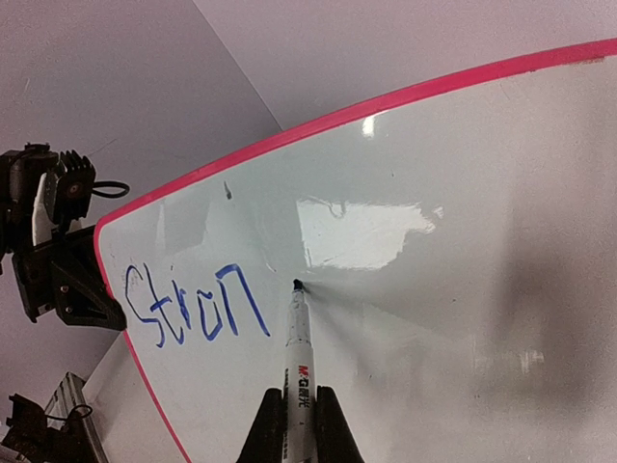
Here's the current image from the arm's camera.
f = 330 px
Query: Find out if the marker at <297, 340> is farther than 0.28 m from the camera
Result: No.
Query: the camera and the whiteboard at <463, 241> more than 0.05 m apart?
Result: Yes.
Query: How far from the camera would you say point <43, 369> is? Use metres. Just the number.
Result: 0.494
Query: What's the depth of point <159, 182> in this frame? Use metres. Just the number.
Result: 0.628
